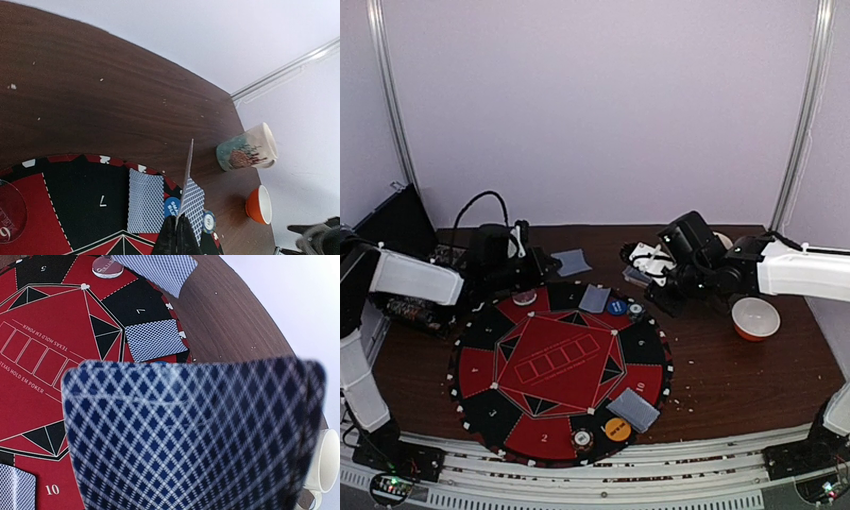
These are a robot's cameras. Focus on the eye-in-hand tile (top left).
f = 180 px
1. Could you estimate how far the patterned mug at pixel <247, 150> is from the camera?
38.0 centimetres
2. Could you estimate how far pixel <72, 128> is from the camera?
19.7 centimetres
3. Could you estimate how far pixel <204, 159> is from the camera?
39.3 centimetres
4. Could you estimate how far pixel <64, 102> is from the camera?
20.0 centimetres
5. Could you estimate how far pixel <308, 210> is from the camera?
53.2 centimetres
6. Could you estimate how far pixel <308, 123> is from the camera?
58.4 centimetres
